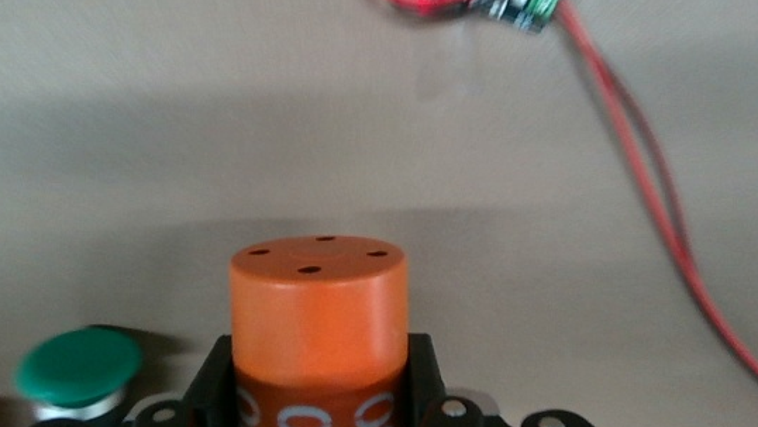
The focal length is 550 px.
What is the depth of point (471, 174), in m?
0.196
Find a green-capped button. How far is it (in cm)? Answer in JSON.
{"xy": [83, 364], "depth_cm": 19.3}
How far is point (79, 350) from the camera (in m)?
0.198
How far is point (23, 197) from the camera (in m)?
0.204
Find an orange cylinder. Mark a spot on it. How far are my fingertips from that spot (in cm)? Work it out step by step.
Where the fingertips would meet: at (325, 364), depth ~ 16.4 cm
Orange cylinder: at (319, 300), depth ~ 12.0 cm
Ahead = object depth - fingertip depth = 12.0 - 16.4 = -4.4 cm
Right of the fingertips ~ 0.1 cm
Down from the fingertips ~ -3.1 cm
Distance = sqrt(ahead**2 + right**2 + down**2) = sqrt((-4.4)**2 + 0.1**2 + (-3.1)**2) = 5.4 cm
